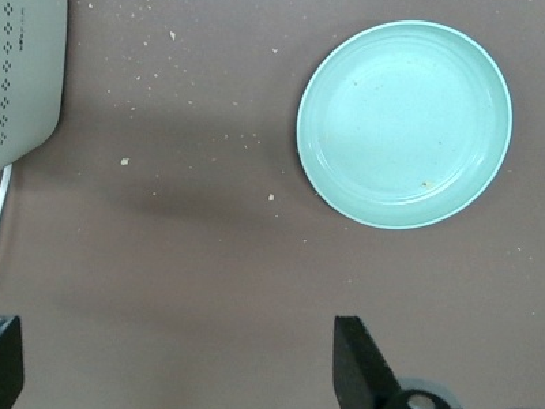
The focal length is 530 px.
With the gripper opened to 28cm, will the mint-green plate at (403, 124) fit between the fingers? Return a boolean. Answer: True
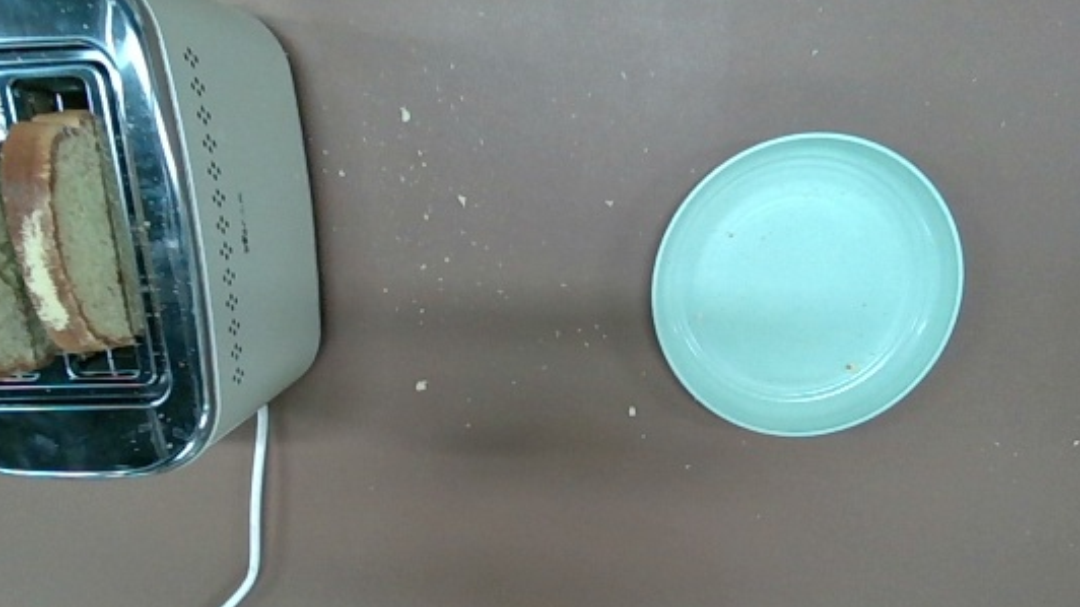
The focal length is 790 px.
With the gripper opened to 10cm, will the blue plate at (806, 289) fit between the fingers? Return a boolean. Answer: False
